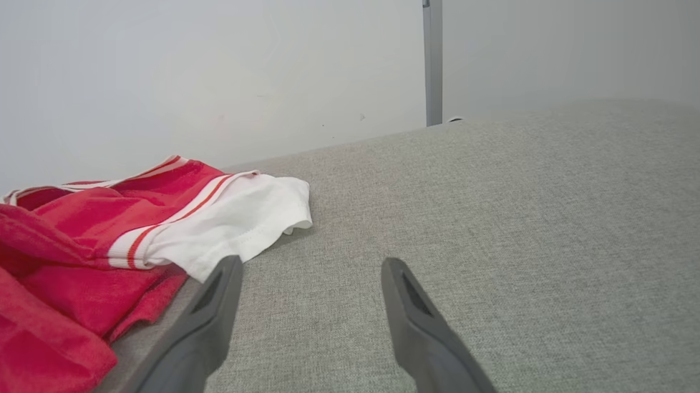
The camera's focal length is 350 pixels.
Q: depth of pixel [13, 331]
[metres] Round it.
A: about 0.16 metres
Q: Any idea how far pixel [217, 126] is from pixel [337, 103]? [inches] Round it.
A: about 8 inches
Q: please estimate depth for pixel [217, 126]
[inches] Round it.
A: about 23 inches
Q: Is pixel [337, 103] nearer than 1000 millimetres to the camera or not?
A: yes
